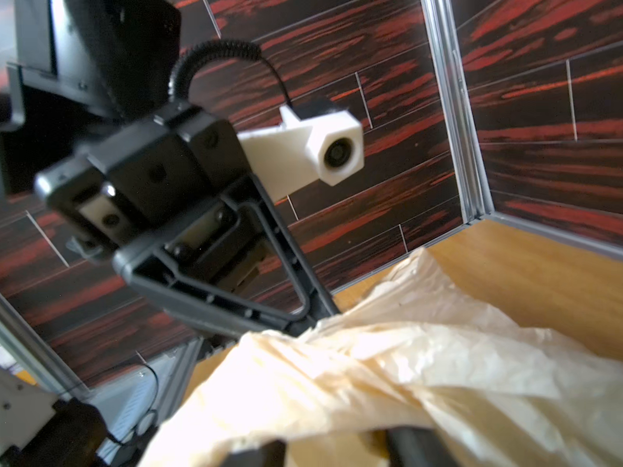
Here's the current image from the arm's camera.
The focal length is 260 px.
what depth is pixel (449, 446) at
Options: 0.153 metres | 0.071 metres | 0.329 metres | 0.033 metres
0.071 metres
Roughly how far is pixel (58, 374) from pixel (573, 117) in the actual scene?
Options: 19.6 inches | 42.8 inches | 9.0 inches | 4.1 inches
42.8 inches
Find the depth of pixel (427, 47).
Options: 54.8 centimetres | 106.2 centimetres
54.8 centimetres
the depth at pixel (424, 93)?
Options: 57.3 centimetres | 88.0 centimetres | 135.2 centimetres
57.3 centimetres
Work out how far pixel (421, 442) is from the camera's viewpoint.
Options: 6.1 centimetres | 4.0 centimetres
6.1 centimetres
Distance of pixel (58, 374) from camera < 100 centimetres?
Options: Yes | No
Yes
